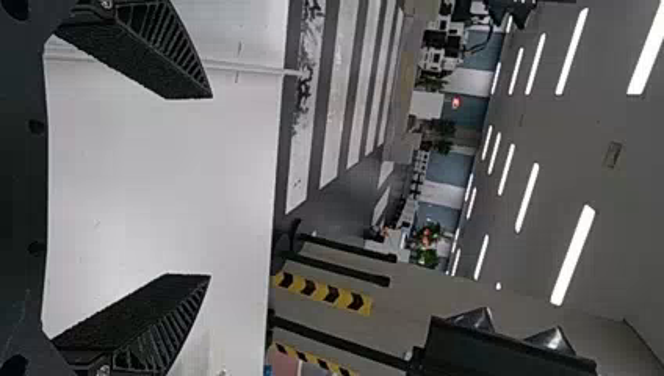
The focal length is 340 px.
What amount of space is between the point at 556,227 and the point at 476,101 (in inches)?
392.90

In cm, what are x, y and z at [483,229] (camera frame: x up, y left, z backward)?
(-115.8, -404.8, -908.6)

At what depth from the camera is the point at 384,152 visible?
6.692 metres

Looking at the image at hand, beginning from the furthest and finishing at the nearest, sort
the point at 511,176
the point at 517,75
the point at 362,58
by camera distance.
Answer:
the point at 517,75 → the point at 511,176 → the point at 362,58

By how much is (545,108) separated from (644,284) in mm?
4276

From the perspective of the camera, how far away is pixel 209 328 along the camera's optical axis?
1.771ft

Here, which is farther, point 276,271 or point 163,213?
point 276,271

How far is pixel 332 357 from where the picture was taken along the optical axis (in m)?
2.657

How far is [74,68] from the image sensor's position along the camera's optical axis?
269 millimetres

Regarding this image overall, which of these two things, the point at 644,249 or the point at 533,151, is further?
the point at 533,151

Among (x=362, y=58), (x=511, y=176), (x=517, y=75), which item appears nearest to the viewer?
(x=362, y=58)

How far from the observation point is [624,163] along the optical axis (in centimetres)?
309.7

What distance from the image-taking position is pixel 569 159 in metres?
4.414

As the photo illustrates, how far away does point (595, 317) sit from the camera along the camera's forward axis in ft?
8.662

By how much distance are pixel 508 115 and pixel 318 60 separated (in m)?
8.136

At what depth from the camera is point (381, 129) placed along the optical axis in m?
5.976

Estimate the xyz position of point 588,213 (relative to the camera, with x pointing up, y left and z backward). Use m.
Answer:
(-0.289, -2.687, -3.535)

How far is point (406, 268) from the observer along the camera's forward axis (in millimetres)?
3044

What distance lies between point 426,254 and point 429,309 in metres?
8.446

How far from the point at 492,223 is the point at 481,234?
966 mm

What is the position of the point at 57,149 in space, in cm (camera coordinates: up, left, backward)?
(3.0, 22.2, -27.1)

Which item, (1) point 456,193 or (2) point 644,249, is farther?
(1) point 456,193

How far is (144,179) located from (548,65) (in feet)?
25.097
